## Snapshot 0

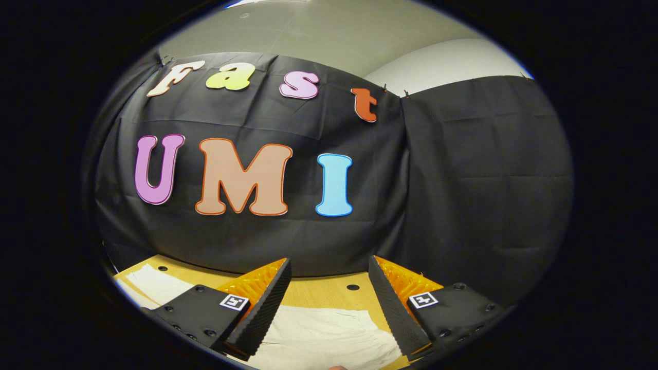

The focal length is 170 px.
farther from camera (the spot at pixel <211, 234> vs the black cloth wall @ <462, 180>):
the black cloth wall @ <462, 180>
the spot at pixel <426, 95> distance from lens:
0.793 m
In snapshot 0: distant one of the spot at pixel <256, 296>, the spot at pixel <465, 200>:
the spot at pixel <465, 200>
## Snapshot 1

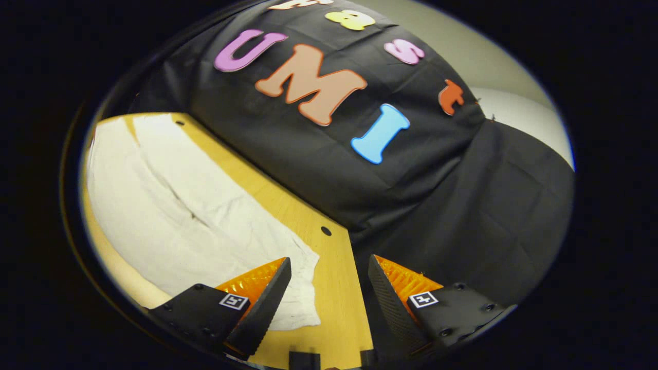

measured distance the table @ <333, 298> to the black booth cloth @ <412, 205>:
0.696 m
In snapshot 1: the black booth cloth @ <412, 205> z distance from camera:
0.830 m
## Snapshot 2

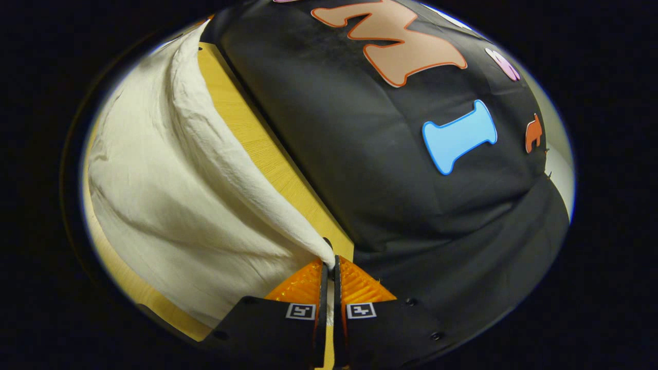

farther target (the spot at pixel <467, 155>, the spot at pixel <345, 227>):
the spot at pixel <345, 227>
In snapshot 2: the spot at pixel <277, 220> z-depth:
0.103 m
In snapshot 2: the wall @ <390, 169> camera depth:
0.387 m
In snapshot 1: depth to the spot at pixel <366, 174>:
0.700 m
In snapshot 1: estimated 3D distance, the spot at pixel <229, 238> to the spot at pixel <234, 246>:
0.024 m
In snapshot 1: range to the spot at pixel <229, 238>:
0.308 m
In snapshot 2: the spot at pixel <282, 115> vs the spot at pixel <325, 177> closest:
the spot at pixel <282, 115>
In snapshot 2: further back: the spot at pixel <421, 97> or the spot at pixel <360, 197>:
the spot at pixel <360, 197>
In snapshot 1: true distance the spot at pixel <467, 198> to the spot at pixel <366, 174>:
0.578 m
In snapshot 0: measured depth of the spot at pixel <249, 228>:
0.544 m
